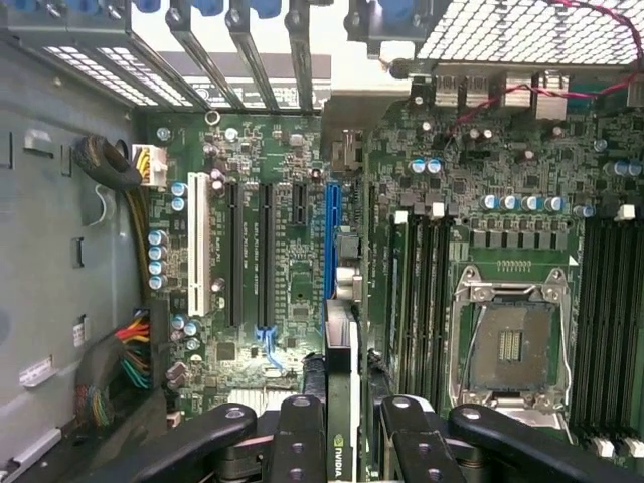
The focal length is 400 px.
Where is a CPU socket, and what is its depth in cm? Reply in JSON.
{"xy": [510, 326], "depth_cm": 25.1}
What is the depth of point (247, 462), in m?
0.091
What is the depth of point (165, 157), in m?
0.240
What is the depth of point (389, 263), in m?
0.248
